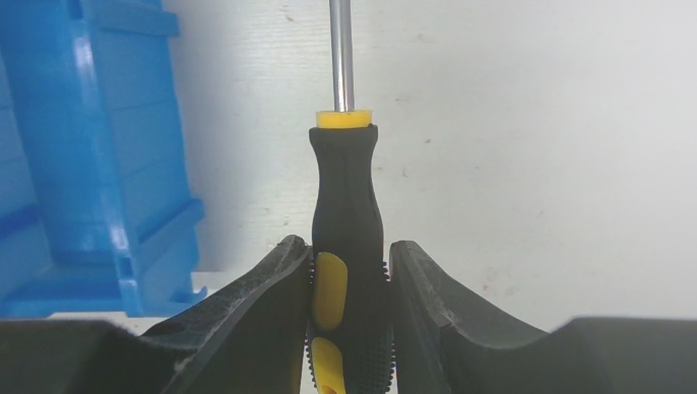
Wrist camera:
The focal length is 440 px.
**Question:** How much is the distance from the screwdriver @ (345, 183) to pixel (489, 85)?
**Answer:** 23.1 cm.

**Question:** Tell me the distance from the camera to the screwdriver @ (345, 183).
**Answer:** 12.2 cm.

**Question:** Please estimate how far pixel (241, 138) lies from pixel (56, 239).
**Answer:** 18.2 cm.

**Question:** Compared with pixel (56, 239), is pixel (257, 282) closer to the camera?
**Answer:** Yes.

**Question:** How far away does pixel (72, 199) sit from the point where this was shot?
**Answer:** 35.7 cm.

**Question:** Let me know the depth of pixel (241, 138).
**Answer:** 33.6 cm.

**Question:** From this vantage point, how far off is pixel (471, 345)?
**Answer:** 3.9 cm.

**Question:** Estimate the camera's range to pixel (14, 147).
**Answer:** 33.9 cm.

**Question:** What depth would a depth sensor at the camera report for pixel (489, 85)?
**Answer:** 31.4 cm.

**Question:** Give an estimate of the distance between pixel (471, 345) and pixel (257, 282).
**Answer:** 6.7 cm.

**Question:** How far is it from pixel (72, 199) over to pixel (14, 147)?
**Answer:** 5.5 cm.

